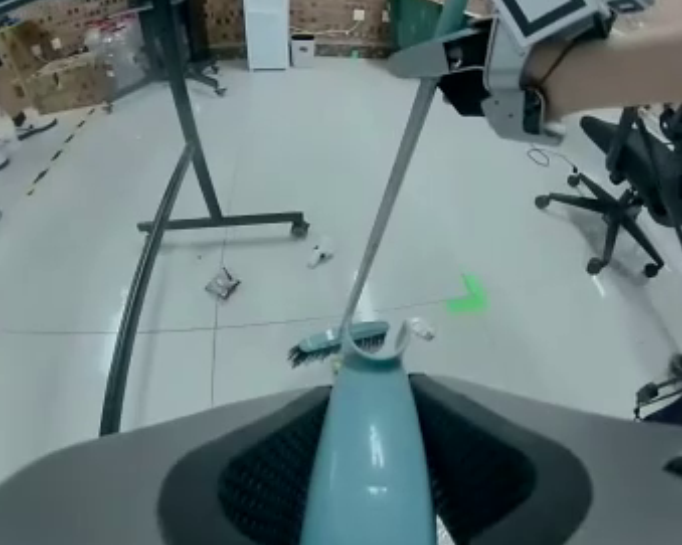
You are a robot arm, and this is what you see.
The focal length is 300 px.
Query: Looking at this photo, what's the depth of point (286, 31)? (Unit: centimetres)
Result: approx. 173.0 cm
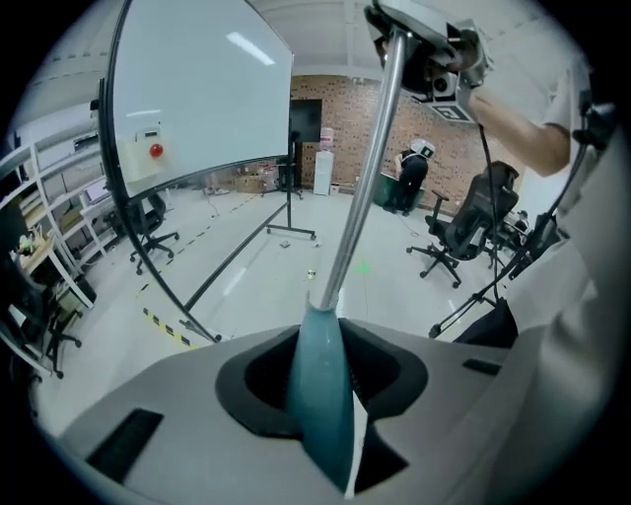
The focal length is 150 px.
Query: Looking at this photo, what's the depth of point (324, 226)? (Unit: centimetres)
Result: approx. 185.6 cm
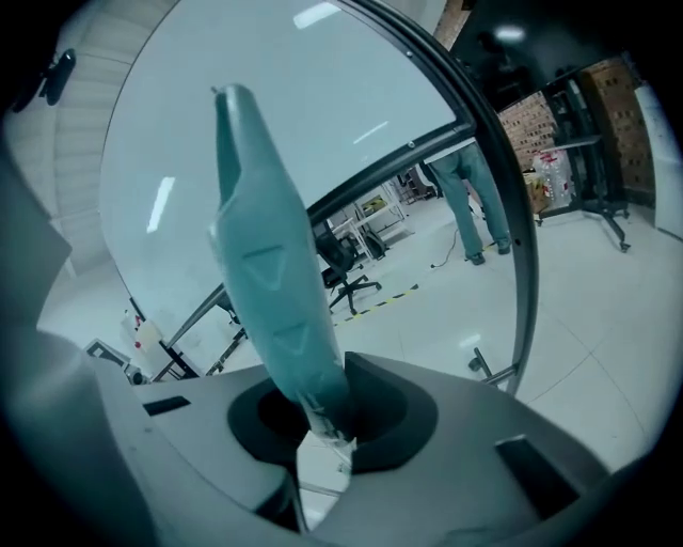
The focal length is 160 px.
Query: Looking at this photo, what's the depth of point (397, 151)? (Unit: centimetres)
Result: approx. 12.2 cm
